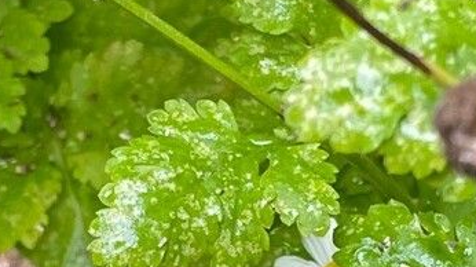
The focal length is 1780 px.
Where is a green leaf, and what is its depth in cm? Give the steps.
Position in the image: (204, 194)
Edge pixels: (99, 214), (333, 169)
Size in the image = sqrt((333 - 99)^2 + (214 - 169)^2) = 238 px
True size: about 2.4 cm
Distance from the camera = focal length * true size / size in the image = 1780 * 2.4 / 238 = 17.9 cm
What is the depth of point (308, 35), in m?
0.19
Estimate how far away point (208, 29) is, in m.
0.21
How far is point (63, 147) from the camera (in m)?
0.21
